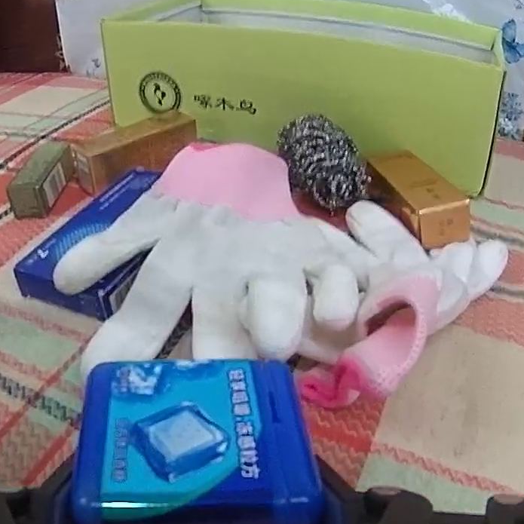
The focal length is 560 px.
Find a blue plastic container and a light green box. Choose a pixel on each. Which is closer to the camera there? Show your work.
Blue plastic container: pixel (194, 484), depth ≈ 10.6 cm
Light green box: pixel (244, 62), depth ≈ 33.4 cm
Depths: 10.6 < 33.4
Closer to the camera: blue plastic container
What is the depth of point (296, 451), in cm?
11.3
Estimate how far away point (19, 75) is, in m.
0.603
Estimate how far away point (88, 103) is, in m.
0.472
